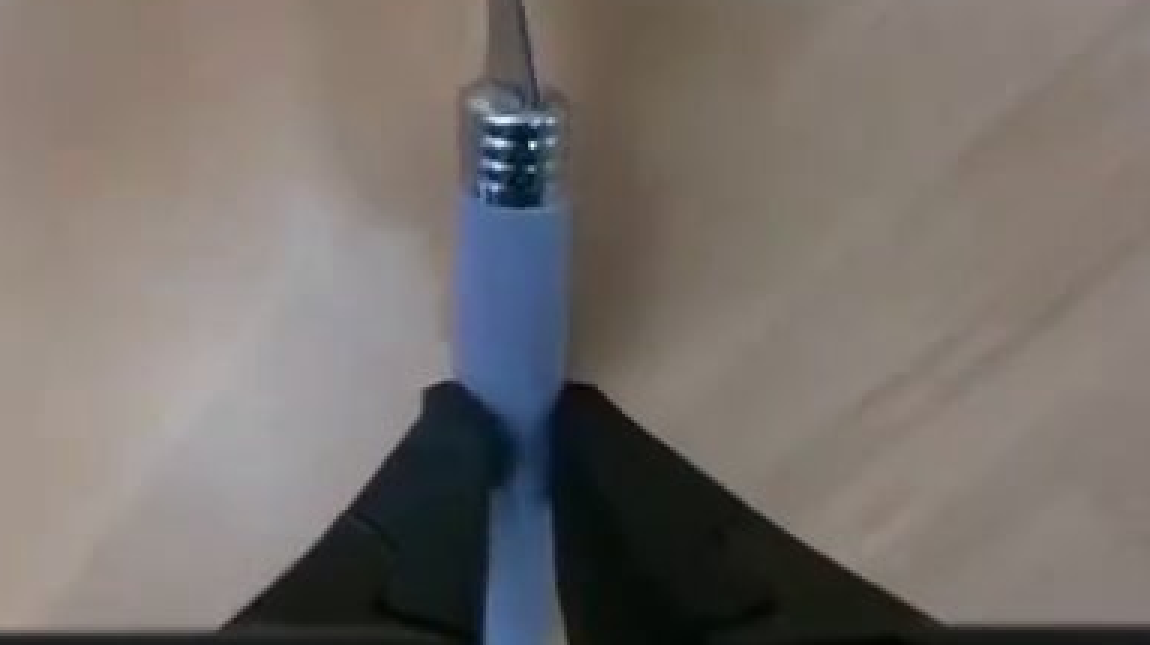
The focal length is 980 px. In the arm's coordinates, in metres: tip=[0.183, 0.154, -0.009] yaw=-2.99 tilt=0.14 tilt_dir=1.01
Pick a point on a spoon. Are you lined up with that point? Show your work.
Spoon: pixel (511, 241)
Where the gripper would land: (526, 418)
Gap right in the image ≈ -0.002 m
Gap up in the image ≈ 0.028 m
Image right, in the arm's axes = (cos(yaw), sin(yaw)) = (cos(-2.99), sin(-2.99)) = (-0.989, -0.151)
Image up, in the arm's axes = (-sin(yaw), cos(yaw)) = (0.151, -0.989)
Move = gap right * image right + gap up * image up = -0.002 * (-0.989, -0.151) + 0.028 * (0.151, -0.989) = (0.006, -0.027) m
Target = tip + move = (0.183, 0.154) + (0.006, -0.027) = (0.189, 0.127) m
Distance to move = sqrt(0.006^2 + (-0.027)^2) = 0.028 m
Lined up (within 0.02 m)? 0.028 >= 0.02, so no
